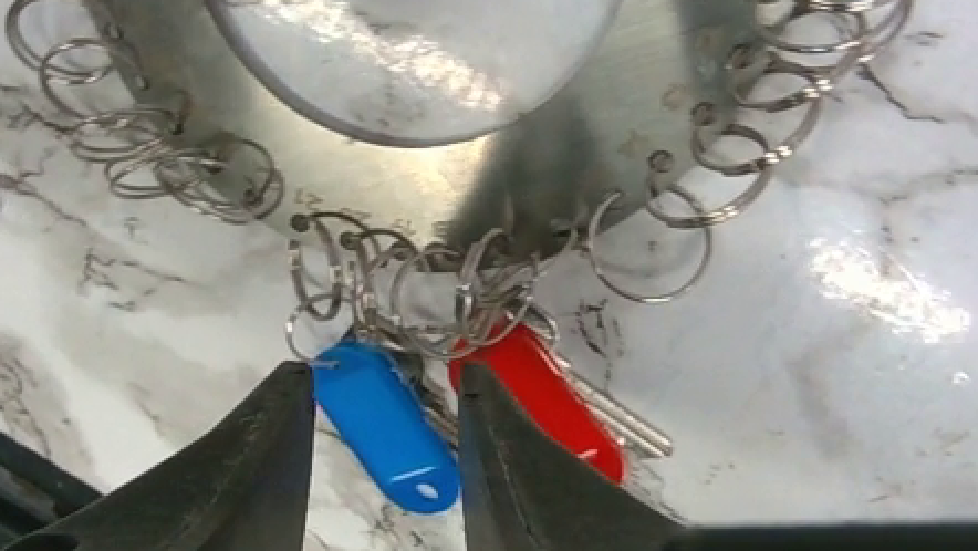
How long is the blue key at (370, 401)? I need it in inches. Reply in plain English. Looks like 1.9 inches.
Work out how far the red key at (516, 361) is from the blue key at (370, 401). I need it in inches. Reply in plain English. Approximately 1.5 inches.
